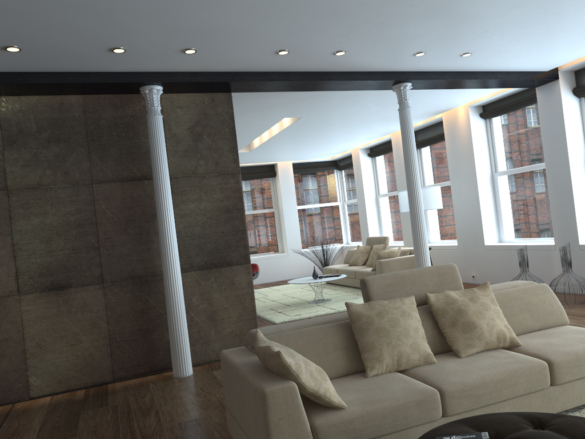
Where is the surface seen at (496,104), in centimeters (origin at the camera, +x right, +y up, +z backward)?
(331, 187, -822)

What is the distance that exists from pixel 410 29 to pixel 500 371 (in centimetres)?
307

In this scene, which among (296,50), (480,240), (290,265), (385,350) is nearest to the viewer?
(385,350)

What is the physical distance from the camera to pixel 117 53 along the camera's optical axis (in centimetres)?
435

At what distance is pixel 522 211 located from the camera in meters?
8.01

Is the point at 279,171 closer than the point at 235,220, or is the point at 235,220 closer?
the point at 235,220

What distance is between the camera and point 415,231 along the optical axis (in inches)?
239

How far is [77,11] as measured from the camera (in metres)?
3.51

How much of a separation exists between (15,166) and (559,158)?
660cm

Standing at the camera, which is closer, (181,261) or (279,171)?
(181,261)

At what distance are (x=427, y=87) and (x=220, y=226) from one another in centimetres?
316

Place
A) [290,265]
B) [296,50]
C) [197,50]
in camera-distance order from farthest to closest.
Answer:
[290,265]
[296,50]
[197,50]

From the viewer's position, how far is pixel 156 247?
526cm

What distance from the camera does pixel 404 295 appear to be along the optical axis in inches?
139

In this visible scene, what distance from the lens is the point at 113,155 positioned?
517 cm

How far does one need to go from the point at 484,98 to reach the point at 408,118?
2.71 meters

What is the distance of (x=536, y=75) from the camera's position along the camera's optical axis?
6.62m

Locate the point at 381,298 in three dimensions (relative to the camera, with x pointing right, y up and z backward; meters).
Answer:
(0.61, -0.54, -3.47)

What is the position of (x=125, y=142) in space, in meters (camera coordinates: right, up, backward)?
(-1.72, 0.79, -5.21)

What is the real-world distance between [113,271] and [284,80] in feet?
8.72

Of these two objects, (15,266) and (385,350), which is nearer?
(385,350)

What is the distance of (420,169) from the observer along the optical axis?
10.4 metres

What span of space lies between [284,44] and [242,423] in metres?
3.24
